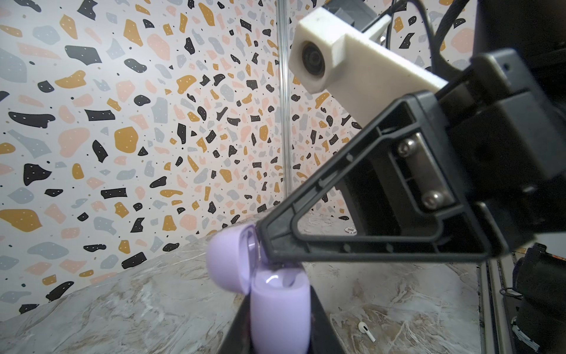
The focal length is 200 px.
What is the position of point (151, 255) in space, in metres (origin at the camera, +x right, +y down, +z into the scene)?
(-0.395, 0.198, 0.613)

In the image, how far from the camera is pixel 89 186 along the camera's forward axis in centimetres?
49.2

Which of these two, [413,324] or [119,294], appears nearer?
[413,324]

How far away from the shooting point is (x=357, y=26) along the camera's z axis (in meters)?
0.112

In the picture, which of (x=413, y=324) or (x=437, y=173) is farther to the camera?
(x=413, y=324)

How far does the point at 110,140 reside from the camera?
1.671 feet

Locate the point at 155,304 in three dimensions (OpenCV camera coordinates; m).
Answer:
(-0.266, 0.237, 0.426)

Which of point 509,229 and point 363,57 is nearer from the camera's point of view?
point 509,229

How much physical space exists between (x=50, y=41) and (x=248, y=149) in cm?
56.2

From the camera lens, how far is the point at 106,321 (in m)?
0.391

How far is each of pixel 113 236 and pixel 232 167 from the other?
41.6cm

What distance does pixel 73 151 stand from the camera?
0.463 metres

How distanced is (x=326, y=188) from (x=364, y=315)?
398 millimetres

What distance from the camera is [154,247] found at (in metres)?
0.618

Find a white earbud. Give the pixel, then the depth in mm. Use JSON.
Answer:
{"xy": [366, 331], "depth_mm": 342}

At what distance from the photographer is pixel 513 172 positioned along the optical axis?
0.065 meters

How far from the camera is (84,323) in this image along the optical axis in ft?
1.279

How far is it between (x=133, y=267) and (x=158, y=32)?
615 mm

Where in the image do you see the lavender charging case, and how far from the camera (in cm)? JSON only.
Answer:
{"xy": [279, 313], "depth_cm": 6.1}
